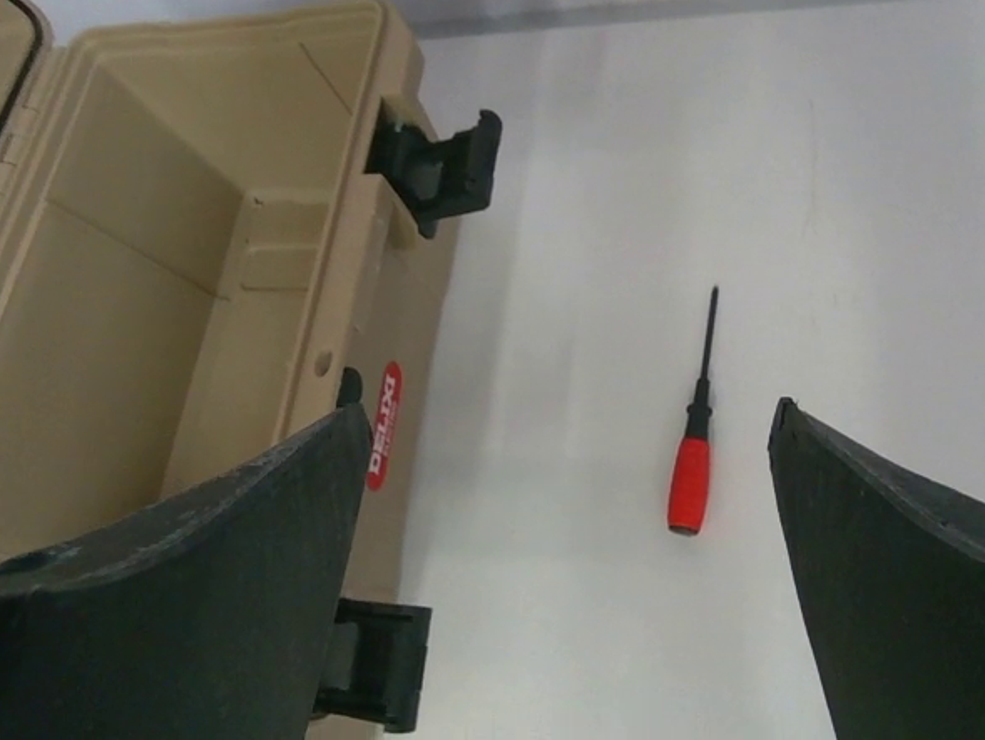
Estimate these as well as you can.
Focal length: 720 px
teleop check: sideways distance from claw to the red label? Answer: Approximately 111 millimetres to the left.
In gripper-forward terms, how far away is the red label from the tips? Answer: Still 169 millimetres.
